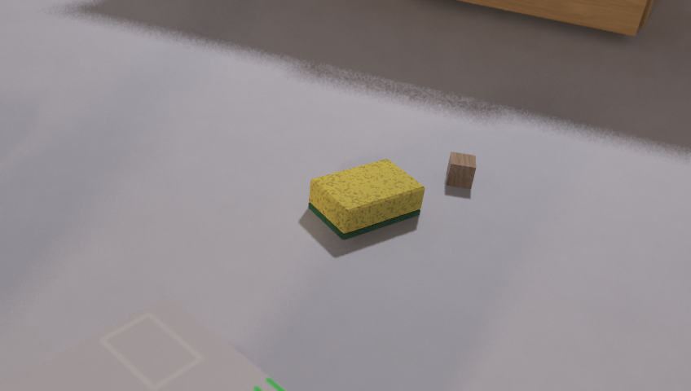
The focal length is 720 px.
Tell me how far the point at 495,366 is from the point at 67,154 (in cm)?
44.6

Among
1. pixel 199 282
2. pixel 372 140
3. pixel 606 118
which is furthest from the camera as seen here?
pixel 606 118

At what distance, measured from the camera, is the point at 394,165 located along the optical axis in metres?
0.683

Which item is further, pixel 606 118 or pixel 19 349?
pixel 606 118

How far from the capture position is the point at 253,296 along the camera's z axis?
21.89 inches

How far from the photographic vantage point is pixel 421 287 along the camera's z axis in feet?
1.923

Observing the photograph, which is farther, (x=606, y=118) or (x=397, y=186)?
(x=606, y=118)

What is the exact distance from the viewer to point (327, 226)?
2.105 ft

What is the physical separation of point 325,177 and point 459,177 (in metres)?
0.147

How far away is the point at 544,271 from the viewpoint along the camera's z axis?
2.042ft

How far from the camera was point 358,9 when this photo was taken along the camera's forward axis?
1.147 m

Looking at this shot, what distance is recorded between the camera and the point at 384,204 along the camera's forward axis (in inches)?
24.99

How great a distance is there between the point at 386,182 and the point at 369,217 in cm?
4.2

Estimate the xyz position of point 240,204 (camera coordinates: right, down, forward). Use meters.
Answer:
(-0.095, 0.008, 0.658)

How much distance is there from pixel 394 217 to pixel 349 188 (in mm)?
50

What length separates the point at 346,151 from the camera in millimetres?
761

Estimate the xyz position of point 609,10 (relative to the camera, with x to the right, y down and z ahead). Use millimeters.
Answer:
(411, -287, 1125)
